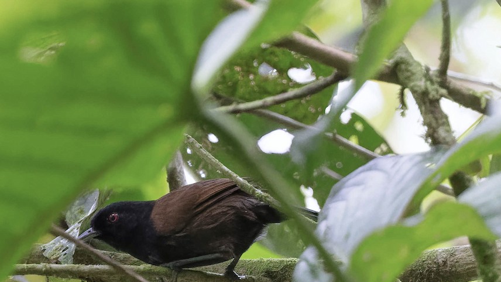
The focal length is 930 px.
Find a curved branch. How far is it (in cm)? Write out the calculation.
Position in the image: (383, 74)
Edges: (278, 41), (486, 104)
Apparent span = sqrt((486 - 278)^2 + (104 - 41)^2) = 217 px
Real span: about 16.3 cm
Distance from the camera = focal length * real span / apparent span = 930 * 16.3 / 217 = 69.9 cm
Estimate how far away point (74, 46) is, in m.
0.39
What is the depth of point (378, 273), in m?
0.43
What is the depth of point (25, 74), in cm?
38.3
